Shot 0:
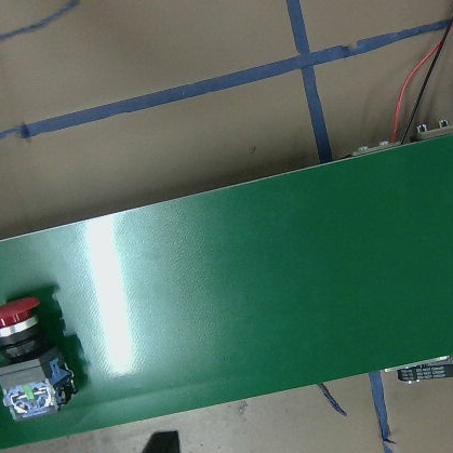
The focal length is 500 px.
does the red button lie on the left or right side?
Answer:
left
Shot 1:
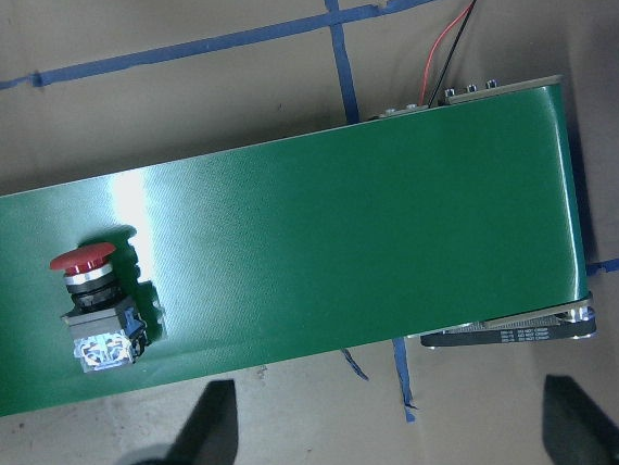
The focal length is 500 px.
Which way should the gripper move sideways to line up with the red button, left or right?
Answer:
left
